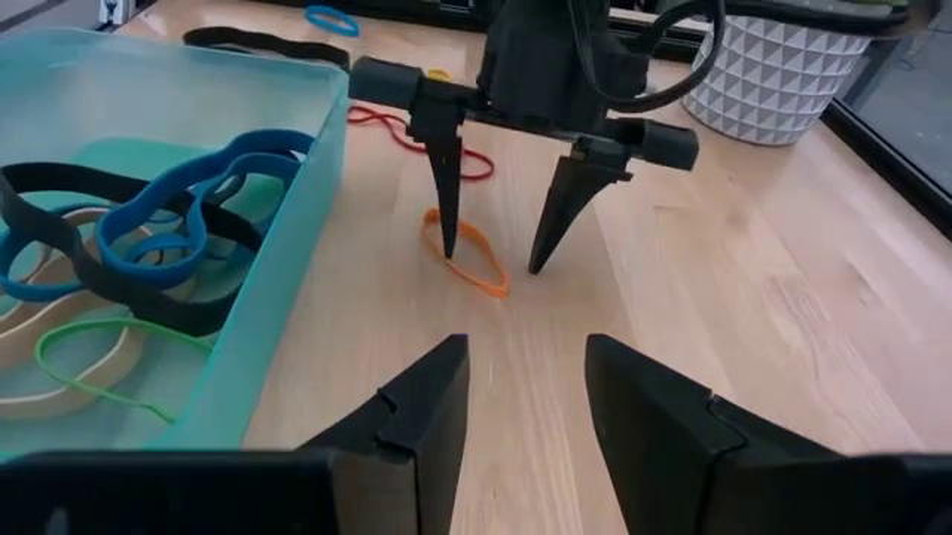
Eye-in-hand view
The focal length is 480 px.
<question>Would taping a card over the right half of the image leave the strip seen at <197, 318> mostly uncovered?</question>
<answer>yes</answer>
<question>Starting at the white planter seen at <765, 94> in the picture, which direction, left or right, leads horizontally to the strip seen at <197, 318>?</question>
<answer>left</answer>
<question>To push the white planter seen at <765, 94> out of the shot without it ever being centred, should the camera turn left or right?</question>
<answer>left</answer>
